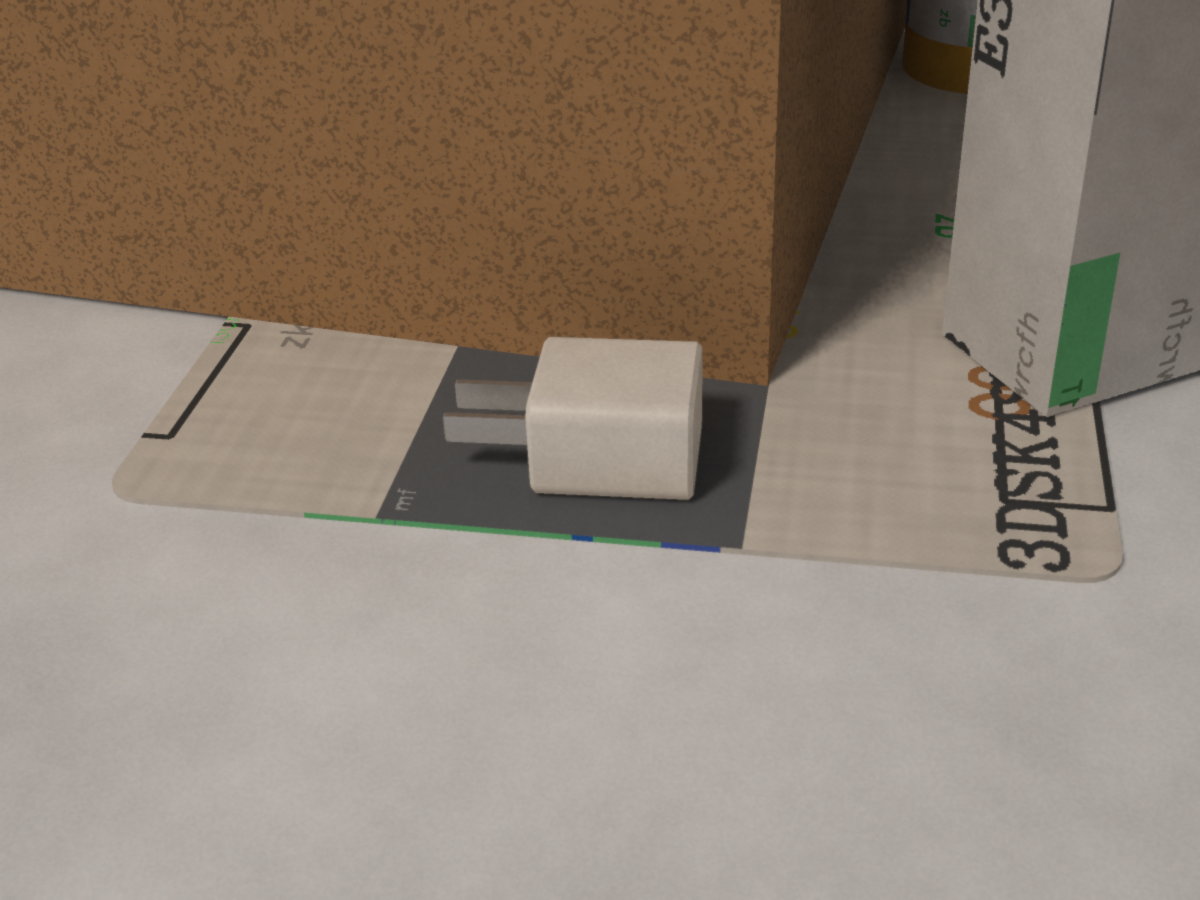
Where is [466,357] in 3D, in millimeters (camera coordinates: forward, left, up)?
(371, 31, 22)

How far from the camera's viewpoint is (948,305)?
36.5 cm

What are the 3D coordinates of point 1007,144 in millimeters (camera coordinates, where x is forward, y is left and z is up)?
(329, -85, 64)

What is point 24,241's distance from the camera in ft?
1.298

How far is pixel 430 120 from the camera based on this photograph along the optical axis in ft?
1.125

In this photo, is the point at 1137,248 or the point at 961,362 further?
the point at 961,362

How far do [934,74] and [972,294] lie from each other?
16.3 cm

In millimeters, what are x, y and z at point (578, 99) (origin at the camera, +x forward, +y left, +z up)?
(330, 4, 73)

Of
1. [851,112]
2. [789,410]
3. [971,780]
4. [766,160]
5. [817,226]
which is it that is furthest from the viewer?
[851,112]

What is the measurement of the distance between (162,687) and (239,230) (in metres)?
0.132

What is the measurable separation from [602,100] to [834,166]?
0.106m

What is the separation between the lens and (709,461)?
0.333m

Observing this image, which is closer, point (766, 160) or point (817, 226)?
point (766, 160)

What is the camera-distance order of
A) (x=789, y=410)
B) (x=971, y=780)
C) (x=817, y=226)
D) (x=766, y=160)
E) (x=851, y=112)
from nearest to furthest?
1. (x=971, y=780)
2. (x=766, y=160)
3. (x=789, y=410)
4. (x=817, y=226)
5. (x=851, y=112)

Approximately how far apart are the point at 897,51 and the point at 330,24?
0.246m

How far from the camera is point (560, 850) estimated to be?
24.9cm

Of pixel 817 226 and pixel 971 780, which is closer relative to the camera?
pixel 971 780

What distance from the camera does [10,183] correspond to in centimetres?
38.6

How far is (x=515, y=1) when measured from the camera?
322mm

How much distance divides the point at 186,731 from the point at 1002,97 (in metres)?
0.204

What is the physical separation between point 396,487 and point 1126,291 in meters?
0.158

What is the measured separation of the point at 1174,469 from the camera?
32.8 cm

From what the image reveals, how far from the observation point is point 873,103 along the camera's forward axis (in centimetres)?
48.1
